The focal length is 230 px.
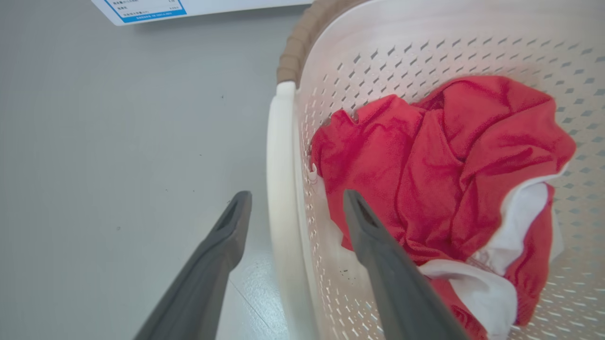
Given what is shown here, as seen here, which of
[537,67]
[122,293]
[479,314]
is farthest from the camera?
[122,293]

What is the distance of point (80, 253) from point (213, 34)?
11.44 inches

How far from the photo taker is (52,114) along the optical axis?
0.836 ft

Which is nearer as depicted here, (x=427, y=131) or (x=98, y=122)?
(x=427, y=131)

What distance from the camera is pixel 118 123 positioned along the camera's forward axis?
25.8 cm

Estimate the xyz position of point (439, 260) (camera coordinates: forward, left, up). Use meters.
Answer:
(0.164, -0.097, -0.058)

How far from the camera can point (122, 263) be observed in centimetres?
24.1

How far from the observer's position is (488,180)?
17.4 centimetres

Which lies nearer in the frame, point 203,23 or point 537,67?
point 537,67

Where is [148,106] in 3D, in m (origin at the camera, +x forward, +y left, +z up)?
(0.263, 0.179, 0.084)

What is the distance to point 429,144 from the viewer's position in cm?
19.9

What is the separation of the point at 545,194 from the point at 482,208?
0.126 ft

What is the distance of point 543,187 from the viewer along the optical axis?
0.156m

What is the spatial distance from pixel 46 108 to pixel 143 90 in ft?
0.389

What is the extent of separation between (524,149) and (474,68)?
3.14 inches

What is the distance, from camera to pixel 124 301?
0.775ft

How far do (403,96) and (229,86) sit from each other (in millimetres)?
191

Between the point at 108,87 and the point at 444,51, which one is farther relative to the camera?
the point at 108,87

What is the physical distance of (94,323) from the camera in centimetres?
23.1

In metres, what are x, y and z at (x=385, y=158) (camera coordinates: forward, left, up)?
(0.218, -0.077, 0.020)

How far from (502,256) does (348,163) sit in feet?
0.446

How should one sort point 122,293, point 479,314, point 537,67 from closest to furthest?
1. point 479,314
2. point 537,67
3. point 122,293

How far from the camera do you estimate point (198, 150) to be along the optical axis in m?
0.260
